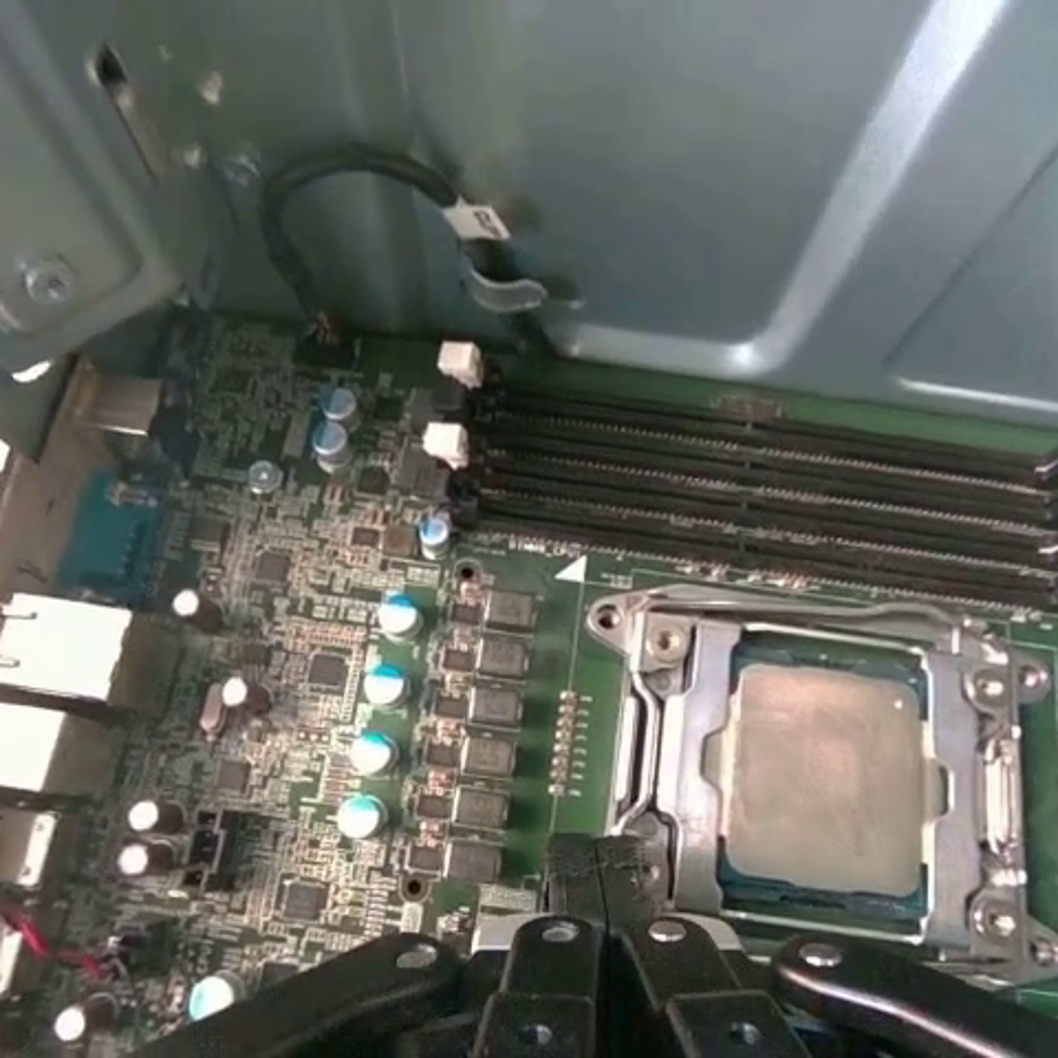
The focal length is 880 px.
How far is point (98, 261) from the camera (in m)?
0.14
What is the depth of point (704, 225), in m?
0.17
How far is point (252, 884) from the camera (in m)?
0.17
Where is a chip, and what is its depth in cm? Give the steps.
Location: (477, 805)
Endpoints: (453, 805), (507, 812)
Size in pixels = sqrt((507 - 453)^2 + (812 - 805)^2) = 54 px
Real size: about 1.1 cm
Distance from the camera = focal length * real size / size in pixels = 880 * 1.1 / 54 = 17.9 cm
